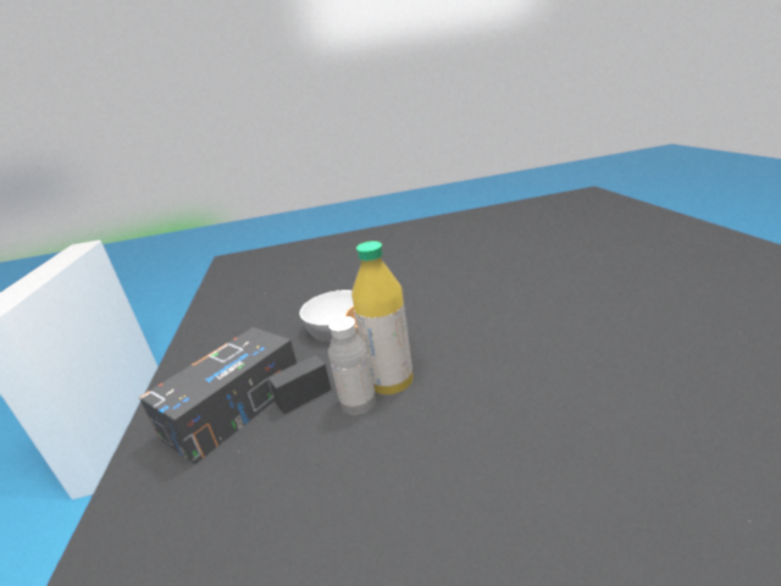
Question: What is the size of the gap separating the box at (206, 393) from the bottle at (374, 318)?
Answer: ~4 inches

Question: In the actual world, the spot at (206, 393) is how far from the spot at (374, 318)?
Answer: ~9 inches

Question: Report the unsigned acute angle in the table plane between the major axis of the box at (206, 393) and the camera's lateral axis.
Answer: ~55 degrees

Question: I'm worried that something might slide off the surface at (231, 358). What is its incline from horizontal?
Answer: ~0 degrees

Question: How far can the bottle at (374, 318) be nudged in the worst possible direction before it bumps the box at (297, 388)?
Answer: ~2 inches

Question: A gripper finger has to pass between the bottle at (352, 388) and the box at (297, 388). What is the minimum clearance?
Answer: ~1 inch

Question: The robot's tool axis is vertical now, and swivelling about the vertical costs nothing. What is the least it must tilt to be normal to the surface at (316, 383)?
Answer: ~90 degrees

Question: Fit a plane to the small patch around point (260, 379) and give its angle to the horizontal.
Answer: ~90 degrees

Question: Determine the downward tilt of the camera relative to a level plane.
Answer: ~26 degrees

